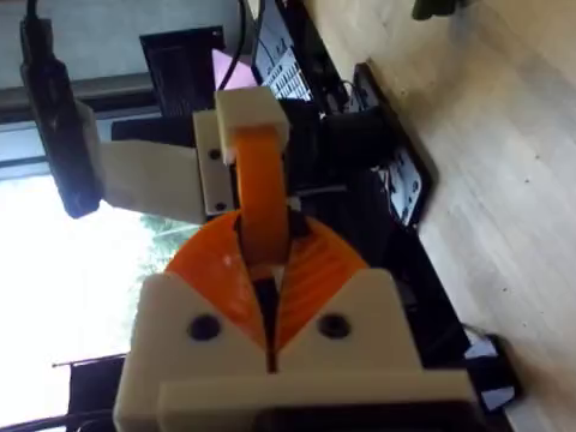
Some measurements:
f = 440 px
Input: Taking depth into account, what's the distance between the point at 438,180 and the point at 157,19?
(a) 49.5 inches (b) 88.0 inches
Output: b
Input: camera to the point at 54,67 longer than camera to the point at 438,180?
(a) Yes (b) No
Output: b
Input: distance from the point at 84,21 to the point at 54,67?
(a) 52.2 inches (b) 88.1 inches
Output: b
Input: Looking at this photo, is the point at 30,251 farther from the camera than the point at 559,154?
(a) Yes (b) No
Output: a
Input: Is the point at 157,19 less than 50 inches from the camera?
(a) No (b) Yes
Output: a
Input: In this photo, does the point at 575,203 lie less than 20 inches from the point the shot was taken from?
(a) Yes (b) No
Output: a
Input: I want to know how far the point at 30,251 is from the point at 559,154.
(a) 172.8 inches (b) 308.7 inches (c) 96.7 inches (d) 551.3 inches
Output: c
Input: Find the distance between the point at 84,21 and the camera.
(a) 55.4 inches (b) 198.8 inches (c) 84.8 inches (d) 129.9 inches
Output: c
